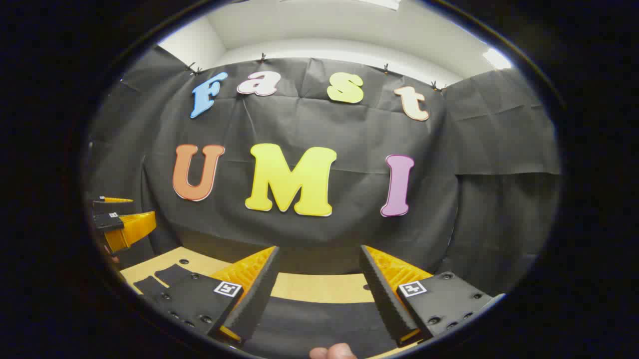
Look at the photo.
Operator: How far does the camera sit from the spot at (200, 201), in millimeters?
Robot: 538
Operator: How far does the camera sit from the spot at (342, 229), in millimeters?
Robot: 608
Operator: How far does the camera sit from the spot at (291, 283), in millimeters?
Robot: 548
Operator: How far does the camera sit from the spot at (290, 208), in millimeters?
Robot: 588
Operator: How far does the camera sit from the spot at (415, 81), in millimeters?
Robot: 755
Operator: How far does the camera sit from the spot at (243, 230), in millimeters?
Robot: 565
